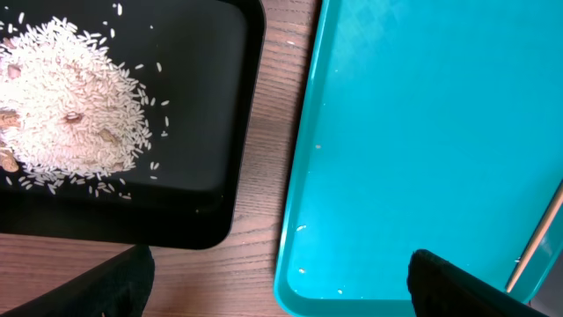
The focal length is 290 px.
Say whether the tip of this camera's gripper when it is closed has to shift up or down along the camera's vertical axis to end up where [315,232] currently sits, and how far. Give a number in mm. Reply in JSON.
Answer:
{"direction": "down", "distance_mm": 35}

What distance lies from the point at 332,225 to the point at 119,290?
21.7 centimetres

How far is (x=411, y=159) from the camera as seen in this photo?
0.255 meters

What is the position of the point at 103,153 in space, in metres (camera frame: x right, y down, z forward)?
(-0.136, -0.004, 0.215)

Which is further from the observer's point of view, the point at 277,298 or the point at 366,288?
the point at 366,288

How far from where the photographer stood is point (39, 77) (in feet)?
0.627

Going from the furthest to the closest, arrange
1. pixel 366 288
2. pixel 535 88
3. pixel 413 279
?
pixel 366 288 > pixel 535 88 > pixel 413 279

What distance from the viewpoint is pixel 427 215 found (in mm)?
280

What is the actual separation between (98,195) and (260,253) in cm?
14.9

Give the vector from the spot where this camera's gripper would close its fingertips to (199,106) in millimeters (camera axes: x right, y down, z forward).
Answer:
(-62, -74, 120)

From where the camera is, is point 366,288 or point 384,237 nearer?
point 384,237

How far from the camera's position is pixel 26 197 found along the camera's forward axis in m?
0.222

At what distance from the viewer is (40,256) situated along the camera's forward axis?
0.247m

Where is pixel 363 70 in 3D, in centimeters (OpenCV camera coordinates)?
(6.3, -6.9, 22.2)

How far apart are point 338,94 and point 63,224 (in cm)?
23.3

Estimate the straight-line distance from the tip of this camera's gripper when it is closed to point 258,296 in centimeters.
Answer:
22.8

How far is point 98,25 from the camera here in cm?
18.8

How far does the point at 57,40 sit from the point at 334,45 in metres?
0.190

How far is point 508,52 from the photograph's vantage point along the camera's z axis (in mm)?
230

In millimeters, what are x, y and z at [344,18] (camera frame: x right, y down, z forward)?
(45, -103, 207)

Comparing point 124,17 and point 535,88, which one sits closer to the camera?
point 124,17

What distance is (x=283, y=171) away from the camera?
24.7cm

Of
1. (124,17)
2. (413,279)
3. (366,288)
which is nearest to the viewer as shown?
(413,279)

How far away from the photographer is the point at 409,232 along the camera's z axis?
28.5 centimetres

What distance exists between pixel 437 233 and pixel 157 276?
0.920 feet

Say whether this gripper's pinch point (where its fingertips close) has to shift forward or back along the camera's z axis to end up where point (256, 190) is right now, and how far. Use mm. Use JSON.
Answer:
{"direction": "forward", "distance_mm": 155}

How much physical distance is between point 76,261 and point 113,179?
0.095 meters
